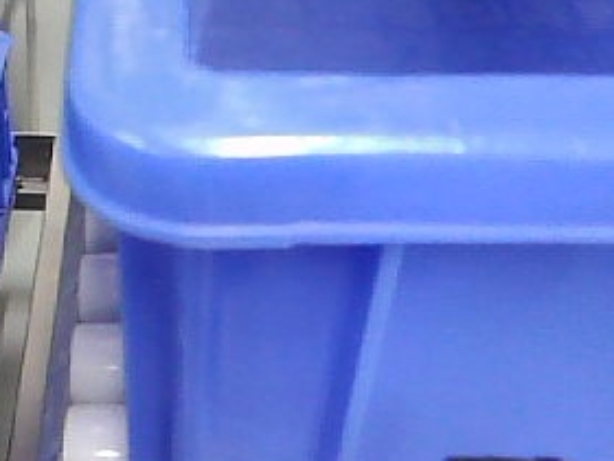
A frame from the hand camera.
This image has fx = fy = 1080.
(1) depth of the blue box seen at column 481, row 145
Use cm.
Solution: 14.3cm
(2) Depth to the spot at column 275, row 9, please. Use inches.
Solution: 19.8in
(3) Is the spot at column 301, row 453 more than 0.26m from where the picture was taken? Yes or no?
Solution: no
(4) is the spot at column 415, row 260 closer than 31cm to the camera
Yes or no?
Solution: yes
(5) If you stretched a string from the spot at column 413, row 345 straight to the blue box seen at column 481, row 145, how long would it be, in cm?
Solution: 5.1cm
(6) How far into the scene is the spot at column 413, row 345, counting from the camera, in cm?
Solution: 18.4cm
